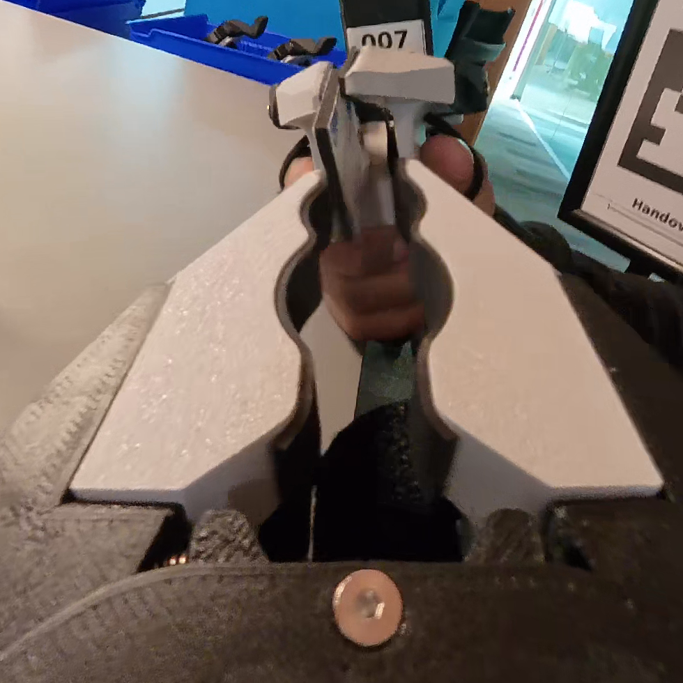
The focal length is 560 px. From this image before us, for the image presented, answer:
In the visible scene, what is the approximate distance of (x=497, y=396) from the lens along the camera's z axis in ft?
0.249

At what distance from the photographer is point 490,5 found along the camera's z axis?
56.27 inches

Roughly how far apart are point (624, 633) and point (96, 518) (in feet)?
0.175

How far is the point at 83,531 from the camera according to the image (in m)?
0.067

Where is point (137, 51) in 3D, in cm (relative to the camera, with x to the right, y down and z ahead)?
(-21.5, -31.0, 55.1)

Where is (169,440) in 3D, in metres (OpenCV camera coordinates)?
(-0.021, 0.011, 0.074)

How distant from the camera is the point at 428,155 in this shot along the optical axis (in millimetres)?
218

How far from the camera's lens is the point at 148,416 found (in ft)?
0.252

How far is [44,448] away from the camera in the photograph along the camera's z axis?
0.074 metres

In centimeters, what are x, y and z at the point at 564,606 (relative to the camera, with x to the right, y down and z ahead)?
(2.0, 2.2, 5.5)

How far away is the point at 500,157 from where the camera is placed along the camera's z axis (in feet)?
12.557

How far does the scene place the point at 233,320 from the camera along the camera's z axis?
89 millimetres

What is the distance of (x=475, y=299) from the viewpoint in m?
0.089
